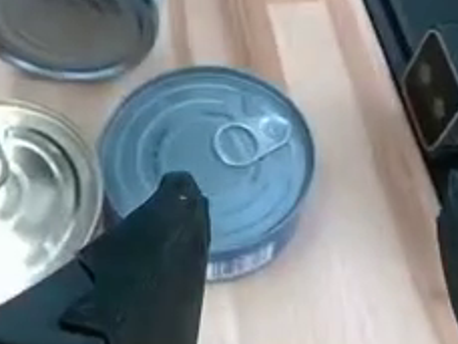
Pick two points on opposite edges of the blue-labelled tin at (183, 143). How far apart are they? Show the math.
Physical size: about 8.6 cm
Edge pixels: (122, 100), (294, 220)
Size in the image = sqrt((294 - 122)^2 + (220 - 100)^2) = 210 px
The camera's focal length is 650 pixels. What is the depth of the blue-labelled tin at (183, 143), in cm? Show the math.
Distance from the camera = focal length * physical size / size in the image = 650 * 8.6 / 210 = 26.6 cm
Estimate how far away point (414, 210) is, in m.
0.287
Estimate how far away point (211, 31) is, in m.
0.340
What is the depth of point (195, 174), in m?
0.254
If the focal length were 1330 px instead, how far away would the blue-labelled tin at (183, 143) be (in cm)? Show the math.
Distance from the camera = focal length * physical size / size in the image = 1330 * 8.6 / 210 = 54.5 cm
